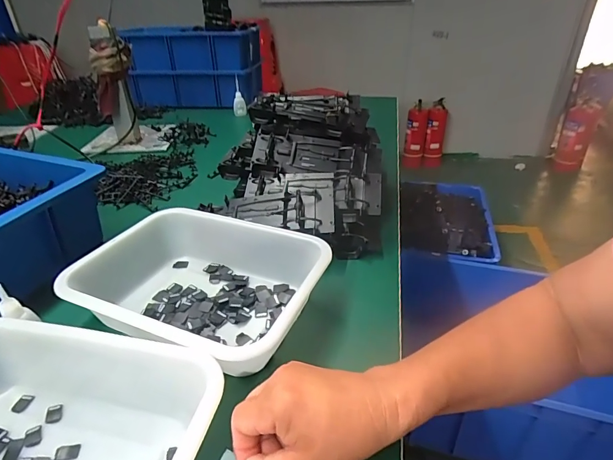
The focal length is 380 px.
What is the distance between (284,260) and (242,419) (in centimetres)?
21.6

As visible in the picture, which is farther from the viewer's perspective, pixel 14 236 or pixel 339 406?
pixel 14 236

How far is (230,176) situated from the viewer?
641 millimetres

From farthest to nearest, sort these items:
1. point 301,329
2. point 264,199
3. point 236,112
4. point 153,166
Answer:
1. point 236,112
2. point 153,166
3. point 264,199
4. point 301,329

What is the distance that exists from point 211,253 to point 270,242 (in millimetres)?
89

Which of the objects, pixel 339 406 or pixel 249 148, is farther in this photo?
pixel 249 148

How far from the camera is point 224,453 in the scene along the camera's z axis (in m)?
0.289

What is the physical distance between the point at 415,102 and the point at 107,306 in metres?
2.700

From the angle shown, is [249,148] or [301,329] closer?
[301,329]

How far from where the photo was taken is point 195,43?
3.658 feet

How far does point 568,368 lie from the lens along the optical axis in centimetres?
29.8

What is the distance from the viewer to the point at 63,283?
37.6 centimetres

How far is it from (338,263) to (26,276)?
0.379 m

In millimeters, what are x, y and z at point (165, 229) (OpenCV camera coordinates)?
(-178, -1, 483)

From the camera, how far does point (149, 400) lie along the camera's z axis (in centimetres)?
32.4

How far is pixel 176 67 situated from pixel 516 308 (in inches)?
45.53

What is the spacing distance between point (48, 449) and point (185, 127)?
0.802 m

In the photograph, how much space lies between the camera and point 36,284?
18.30 inches

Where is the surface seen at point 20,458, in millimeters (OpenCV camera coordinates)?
(-219, 174, 291)

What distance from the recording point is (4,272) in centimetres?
44.5

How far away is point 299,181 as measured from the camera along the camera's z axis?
0.553 m

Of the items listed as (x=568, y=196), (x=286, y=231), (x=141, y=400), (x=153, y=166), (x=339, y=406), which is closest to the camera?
(x=339, y=406)

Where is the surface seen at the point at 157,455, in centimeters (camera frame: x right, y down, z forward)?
(-11.4, 17.2, 29.1)
